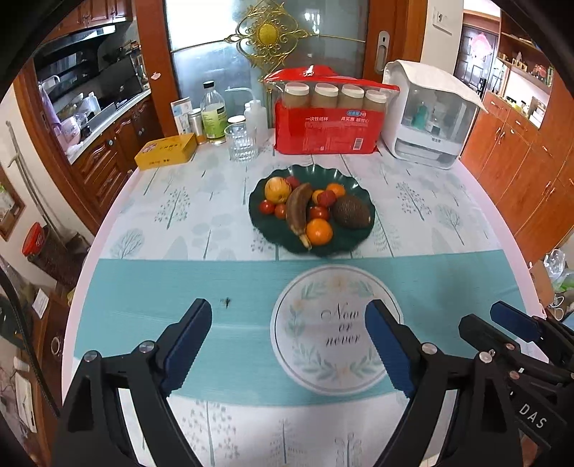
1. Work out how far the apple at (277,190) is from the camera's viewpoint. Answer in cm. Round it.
about 40 centimeters
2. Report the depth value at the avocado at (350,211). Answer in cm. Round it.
about 36 centimeters
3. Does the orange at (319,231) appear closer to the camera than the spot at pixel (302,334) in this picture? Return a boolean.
false
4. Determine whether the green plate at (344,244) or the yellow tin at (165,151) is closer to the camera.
the green plate
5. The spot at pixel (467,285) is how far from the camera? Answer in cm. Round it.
about 32 centimeters
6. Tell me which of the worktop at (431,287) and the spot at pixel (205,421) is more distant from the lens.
the worktop at (431,287)
